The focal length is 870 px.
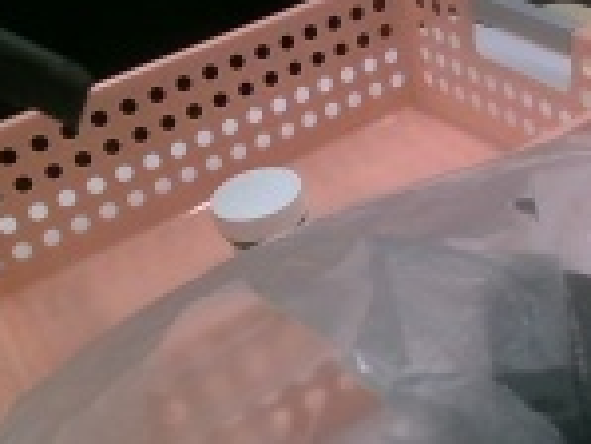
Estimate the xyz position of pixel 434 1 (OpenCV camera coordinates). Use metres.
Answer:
(0.078, -0.121, 0.480)

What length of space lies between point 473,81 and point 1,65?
238 mm

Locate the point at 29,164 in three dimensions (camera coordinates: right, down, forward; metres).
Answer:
(-0.120, -0.026, 0.439)

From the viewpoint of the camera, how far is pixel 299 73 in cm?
49.6

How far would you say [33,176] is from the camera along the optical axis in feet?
1.446

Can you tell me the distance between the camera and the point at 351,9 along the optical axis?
50.1 cm

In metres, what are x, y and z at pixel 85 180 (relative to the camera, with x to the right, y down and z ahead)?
(-0.099, -0.019, 0.452)

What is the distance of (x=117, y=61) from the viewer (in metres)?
0.858

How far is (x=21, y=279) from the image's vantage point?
1.477 ft

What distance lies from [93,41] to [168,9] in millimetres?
76

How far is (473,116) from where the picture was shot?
48.3 centimetres

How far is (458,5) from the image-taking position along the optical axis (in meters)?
0.459

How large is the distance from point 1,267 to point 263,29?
17.5 centimetres

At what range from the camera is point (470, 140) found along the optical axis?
0.485m

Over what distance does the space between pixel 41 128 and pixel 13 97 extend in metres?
0.078

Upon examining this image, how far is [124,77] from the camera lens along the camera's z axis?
0.445 metres
